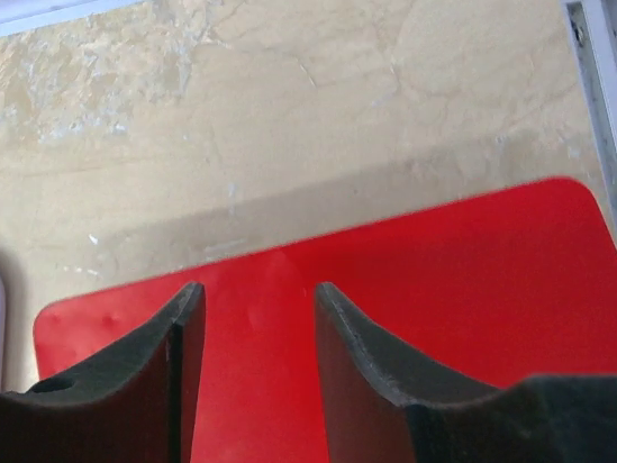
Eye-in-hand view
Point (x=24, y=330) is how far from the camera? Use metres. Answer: 0.279
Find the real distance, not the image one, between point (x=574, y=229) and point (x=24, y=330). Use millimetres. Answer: 293
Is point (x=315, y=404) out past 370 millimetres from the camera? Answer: No
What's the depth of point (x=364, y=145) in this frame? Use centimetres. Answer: 28.1
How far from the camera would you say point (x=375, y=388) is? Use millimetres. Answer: 71
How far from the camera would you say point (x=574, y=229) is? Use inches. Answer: 7.9
